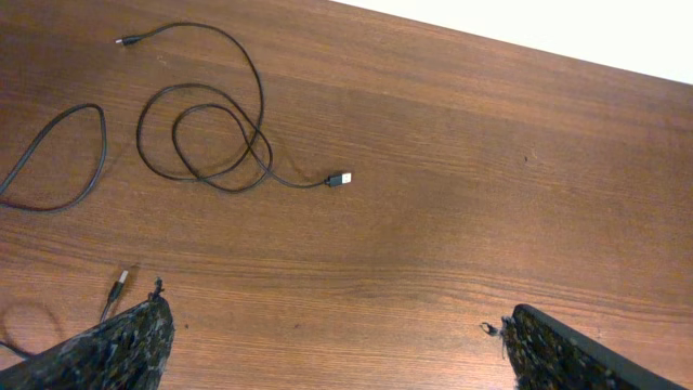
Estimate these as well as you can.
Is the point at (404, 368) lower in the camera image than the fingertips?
Yes.
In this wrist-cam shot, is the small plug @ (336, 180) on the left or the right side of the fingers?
Left for the small plug @ (336, 180).
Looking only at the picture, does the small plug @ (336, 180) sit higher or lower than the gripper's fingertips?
The small plug @ (336, 180) is higher in the picture.
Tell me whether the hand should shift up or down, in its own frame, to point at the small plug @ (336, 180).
Shift down.
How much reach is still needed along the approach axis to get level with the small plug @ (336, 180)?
Still 32.6 cm.
